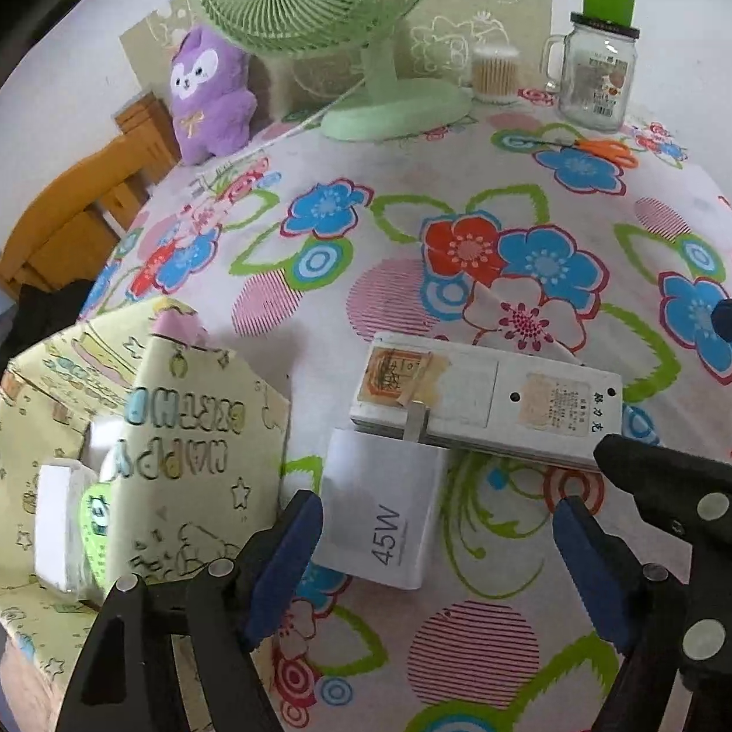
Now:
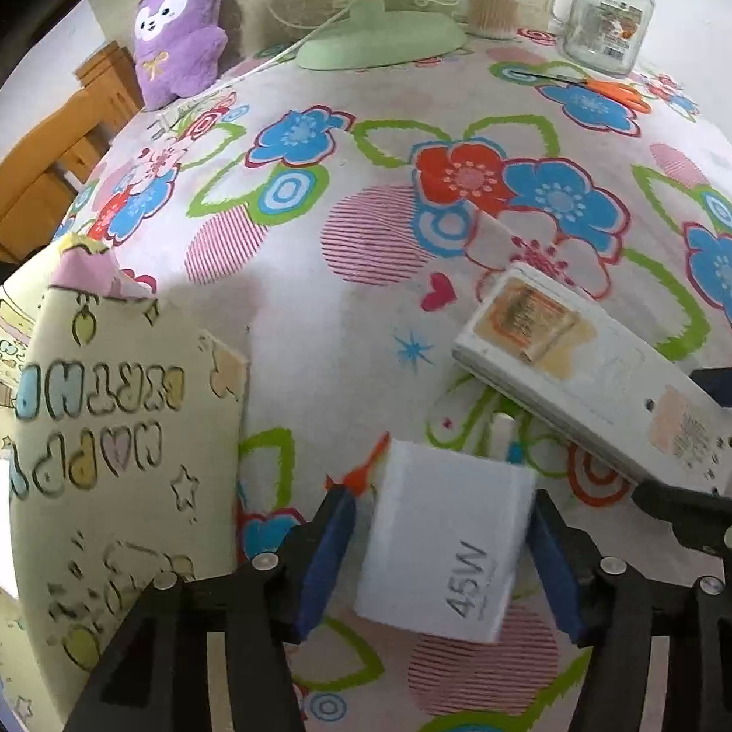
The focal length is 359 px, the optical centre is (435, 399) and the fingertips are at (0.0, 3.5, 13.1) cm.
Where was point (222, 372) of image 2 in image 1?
[271, 409]
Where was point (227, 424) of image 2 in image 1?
[273, 449]
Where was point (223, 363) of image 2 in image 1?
[272, 402]
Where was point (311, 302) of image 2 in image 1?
[338, 358]
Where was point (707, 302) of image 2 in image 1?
[678, 344]
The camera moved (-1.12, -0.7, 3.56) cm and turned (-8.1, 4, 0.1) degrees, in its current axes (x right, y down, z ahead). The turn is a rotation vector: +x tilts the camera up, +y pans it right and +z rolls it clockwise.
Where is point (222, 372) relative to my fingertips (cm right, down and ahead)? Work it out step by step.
Same point in image 1: (271, 409)
Lens distortion: too large to triangulate
Depth by eye ≈ 11.3 cm
Right of the camera ≈ -7.7 cm
Down from the camera ≈ -1.0 cm
Offset = (right, down, depth) - fingertips = (-7.7, -1.0, 11.3) - (0.0, 3.5, 13.1) = (-7.7, -4.5, -1.8) cm
Is that point where the fingertips would close? no
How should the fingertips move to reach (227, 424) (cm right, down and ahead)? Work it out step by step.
Same point in image 1: (273, 449)
Lens distortion: too large to triangulate
Depth by eye ≈ 11.6 cm
Right of the camera ≈ -7.7 cm
Down from the camera ≈ 0.9 cm
Offset = (right, down, depth) - fingertips = (-7.7, 0.9, 11.6) - (0.0, 3.5, 13.1) = (-7.7, -2.6, -1.5) cm
Is that point where the fingertips would close? no
